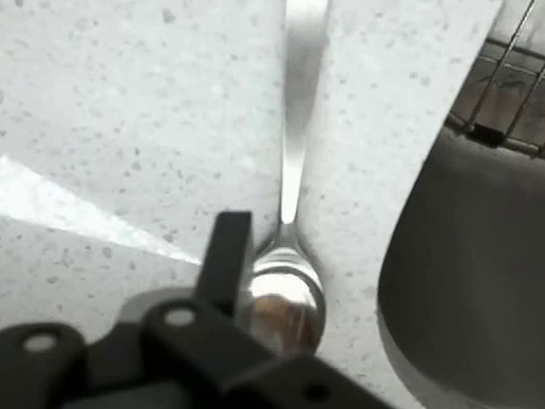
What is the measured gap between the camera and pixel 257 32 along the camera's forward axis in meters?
0.217

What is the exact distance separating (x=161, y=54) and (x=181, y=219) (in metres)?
0.062

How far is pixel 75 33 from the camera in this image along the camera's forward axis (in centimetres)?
22.1

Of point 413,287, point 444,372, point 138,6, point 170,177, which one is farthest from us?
point 413,287

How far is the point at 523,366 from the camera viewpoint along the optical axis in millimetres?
372

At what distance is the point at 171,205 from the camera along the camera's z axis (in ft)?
0.849

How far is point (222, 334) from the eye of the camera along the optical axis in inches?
4.46

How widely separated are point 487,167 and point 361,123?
0.276m

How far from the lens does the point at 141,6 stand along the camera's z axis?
21.4 centimetres

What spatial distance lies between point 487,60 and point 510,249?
0.114 m

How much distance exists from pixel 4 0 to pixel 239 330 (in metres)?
0.144

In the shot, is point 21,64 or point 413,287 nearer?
point 21,64

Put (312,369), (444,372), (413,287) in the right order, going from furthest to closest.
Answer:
(413,287), (444,372), (312,369)

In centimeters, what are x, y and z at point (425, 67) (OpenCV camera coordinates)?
(4.4, -4.0, 22.1)

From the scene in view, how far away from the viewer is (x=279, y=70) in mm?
224

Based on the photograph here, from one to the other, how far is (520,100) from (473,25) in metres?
0.279

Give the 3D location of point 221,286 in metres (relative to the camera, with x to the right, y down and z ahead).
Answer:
(-0.008, 0.013, 0.128)

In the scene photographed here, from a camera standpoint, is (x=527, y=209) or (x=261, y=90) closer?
(x=261, y=90)

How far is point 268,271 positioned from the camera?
0.864 ft

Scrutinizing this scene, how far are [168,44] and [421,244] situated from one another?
0.227m

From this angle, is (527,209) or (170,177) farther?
(527,209)

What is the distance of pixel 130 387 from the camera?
0.114 meters

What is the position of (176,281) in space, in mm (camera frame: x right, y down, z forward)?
(-34, 27, 281)
